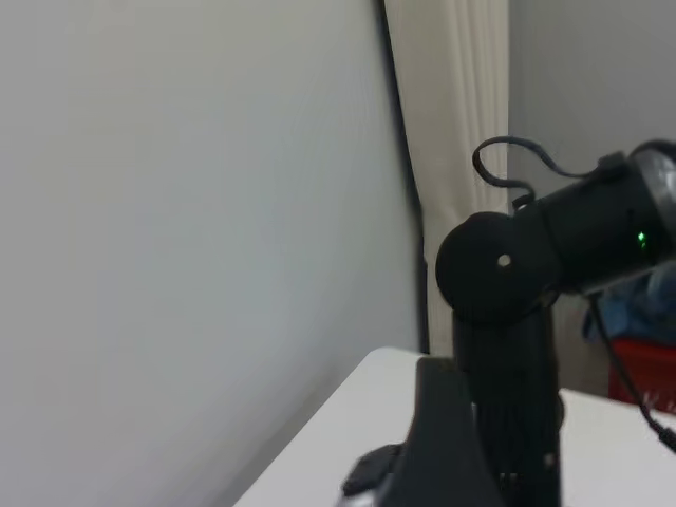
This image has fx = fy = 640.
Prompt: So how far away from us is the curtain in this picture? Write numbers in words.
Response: One thousand three hundred sixty-seven millimetres.

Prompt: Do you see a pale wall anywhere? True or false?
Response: True.

